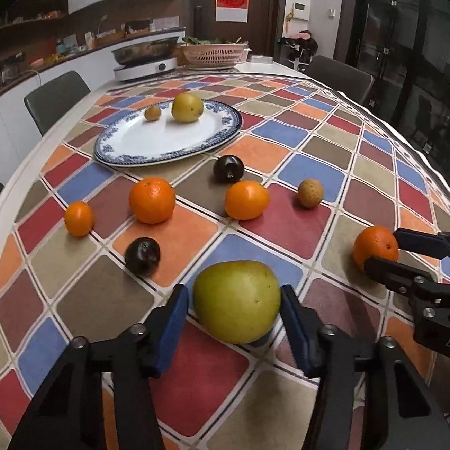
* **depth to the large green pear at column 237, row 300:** 0.094m
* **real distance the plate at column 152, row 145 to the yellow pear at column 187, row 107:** 0.077m
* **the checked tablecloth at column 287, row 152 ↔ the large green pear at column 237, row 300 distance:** 0.213m
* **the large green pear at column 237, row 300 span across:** 0.044m
